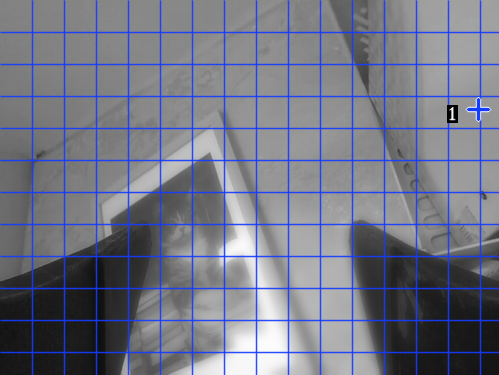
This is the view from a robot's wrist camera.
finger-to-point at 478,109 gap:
186 millimeters.
